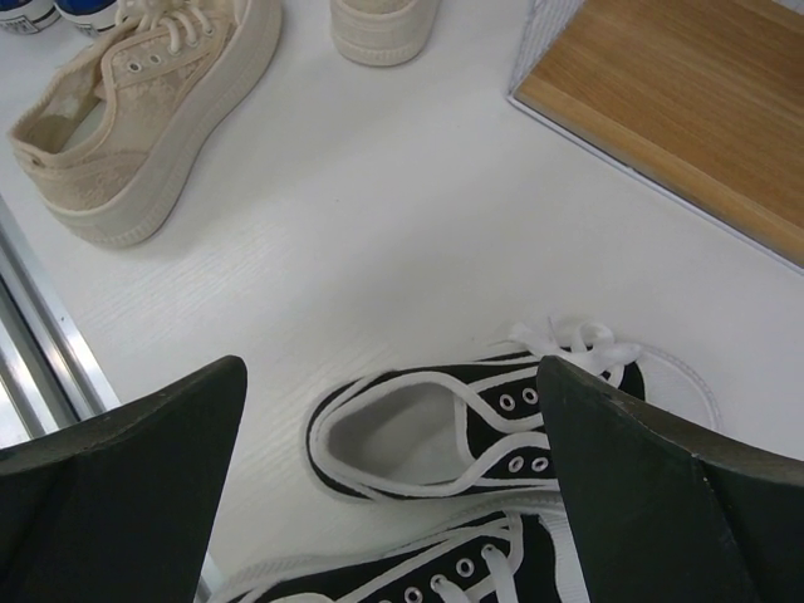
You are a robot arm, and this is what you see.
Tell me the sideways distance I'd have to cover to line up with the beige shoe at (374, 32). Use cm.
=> 1.6cm to the left
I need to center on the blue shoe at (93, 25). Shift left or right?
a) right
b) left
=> b
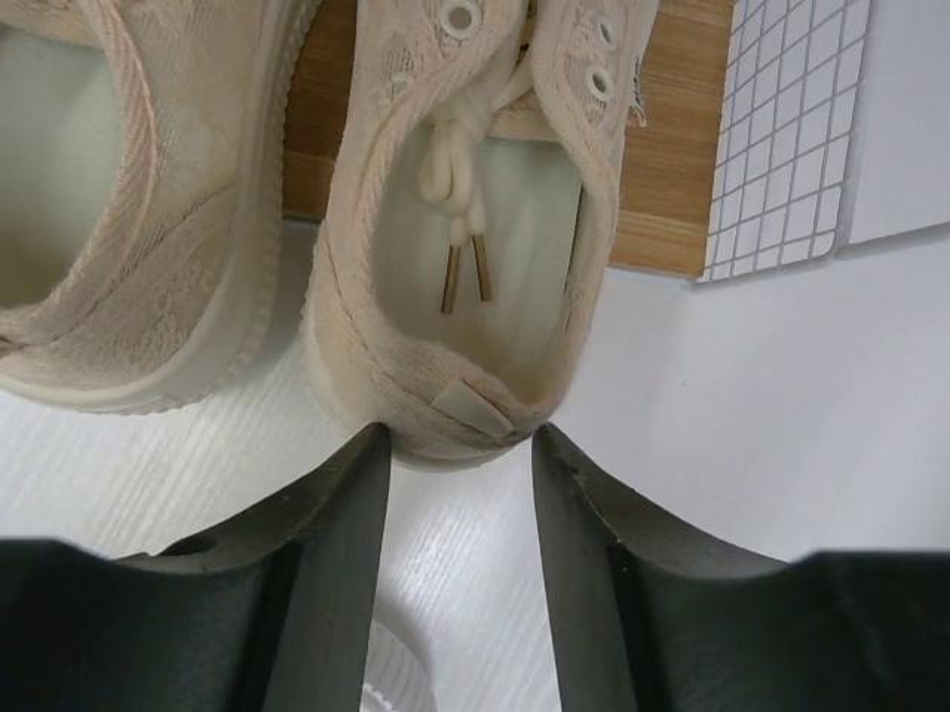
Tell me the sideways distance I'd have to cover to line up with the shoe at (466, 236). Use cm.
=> 0.2cm to the right
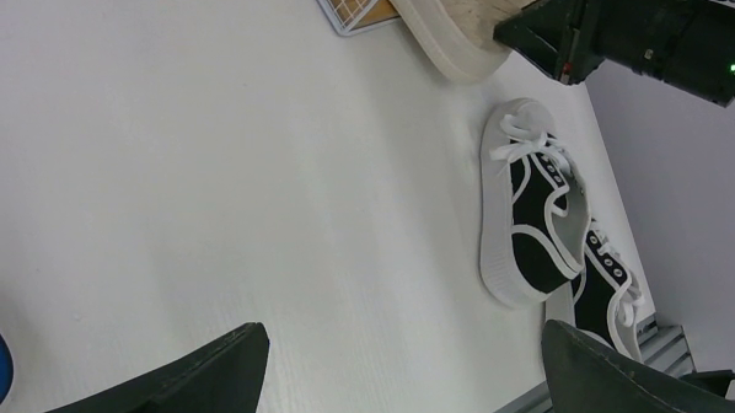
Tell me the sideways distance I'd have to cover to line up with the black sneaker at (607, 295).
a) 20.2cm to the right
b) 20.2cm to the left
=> a
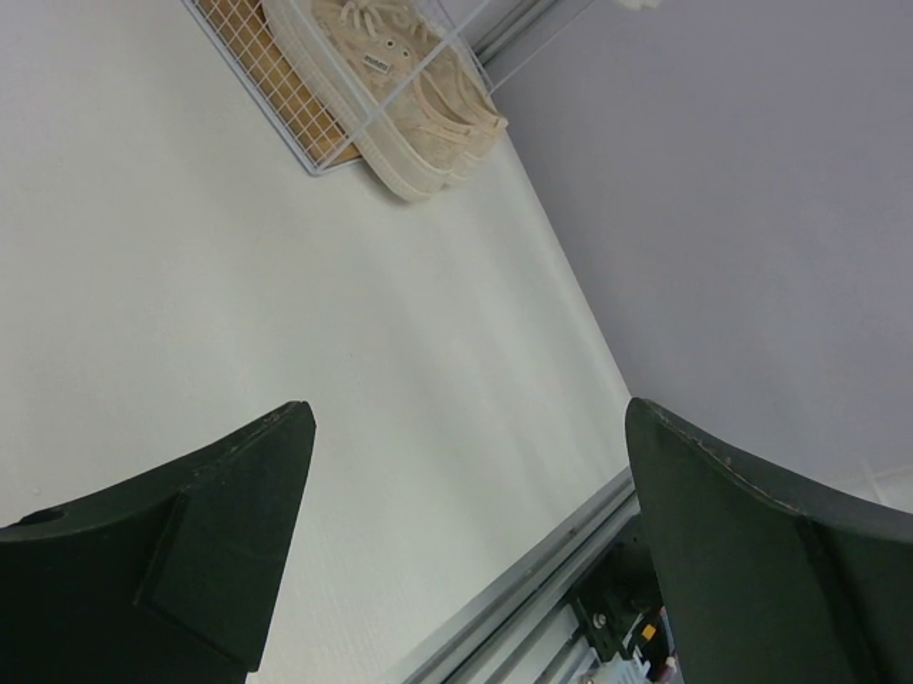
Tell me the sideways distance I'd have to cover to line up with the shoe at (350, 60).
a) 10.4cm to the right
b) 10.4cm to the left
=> b
